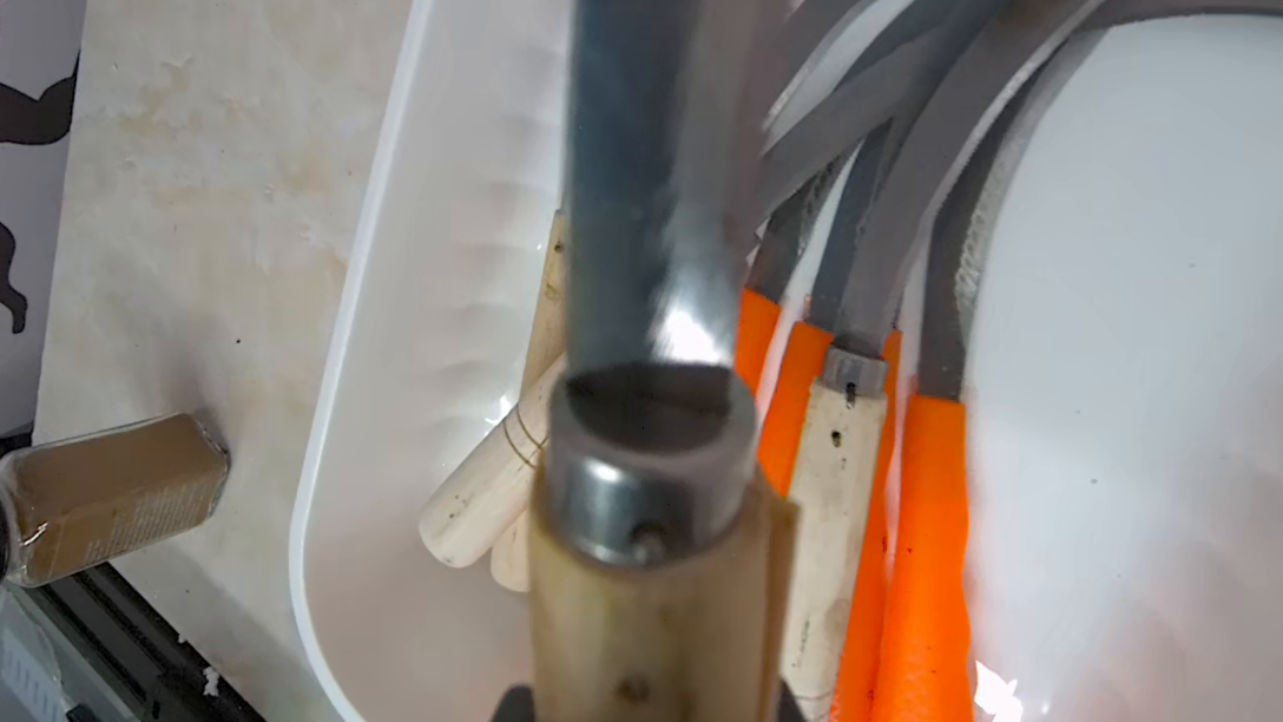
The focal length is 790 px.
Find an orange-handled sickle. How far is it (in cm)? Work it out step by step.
Position in the image: (926, 720)
Endpoints: (877, 677), (968, 674)
Span in the image = √((968 - 877)² + (677 - 674)²) = 91 px
Physical span ≈ 2.5 cm
Depth = focal length · physical span / span in the image = 790 · 2.5 / 91 = 21.7 cm
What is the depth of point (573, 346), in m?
0.071
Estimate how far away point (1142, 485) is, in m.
0.207
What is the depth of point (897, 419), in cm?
23.2
